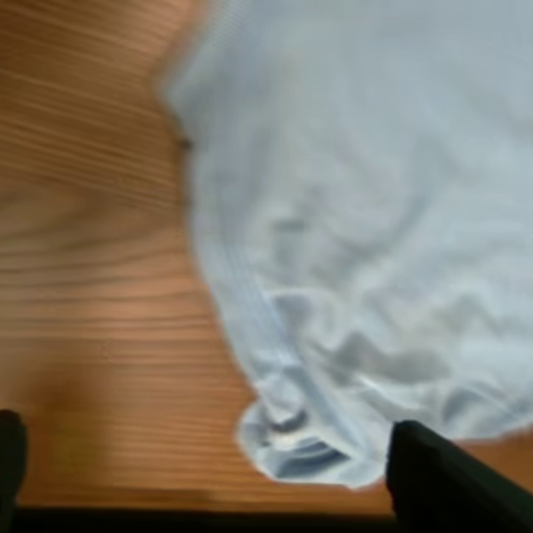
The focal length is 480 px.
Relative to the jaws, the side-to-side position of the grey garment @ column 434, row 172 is 10.5 cm to the right.
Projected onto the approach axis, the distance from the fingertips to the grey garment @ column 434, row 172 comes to 15.0 cm.
